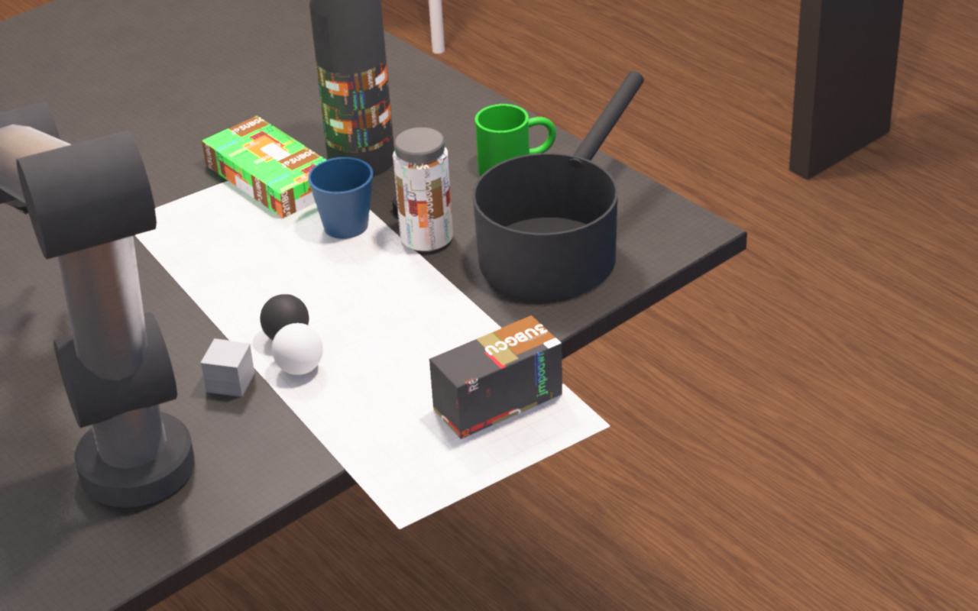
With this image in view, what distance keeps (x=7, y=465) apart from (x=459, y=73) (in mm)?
911

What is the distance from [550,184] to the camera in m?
2.189

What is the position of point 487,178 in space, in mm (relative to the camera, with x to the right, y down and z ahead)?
(-2, -151, 2141)

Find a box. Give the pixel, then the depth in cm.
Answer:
(496, 376), 188.4 cm

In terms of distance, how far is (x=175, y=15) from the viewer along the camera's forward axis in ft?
8.799

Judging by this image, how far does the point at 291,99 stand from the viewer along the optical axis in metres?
2.475

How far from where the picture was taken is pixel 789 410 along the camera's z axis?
10.050 ft

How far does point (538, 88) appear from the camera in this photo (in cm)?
394.0

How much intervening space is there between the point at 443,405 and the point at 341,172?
429 mm

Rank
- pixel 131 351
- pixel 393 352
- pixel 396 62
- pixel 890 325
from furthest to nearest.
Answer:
1. pixel 890 325
2. pixel 396 62
3. pixel 393 352
4. pixel 131 351

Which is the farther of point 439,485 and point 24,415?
point 24,415

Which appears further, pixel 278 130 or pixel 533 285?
pixel 278 130

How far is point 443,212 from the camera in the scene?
2.148 meters

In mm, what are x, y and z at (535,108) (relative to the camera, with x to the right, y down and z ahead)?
(101, -424, 3872)

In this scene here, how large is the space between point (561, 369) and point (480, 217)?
23.7 centimetres

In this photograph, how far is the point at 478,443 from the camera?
1.900 m

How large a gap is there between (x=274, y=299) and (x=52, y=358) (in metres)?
0.266

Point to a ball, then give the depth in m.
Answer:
[282,314], 2.010 m

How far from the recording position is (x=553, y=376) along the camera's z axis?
1933 millimetres
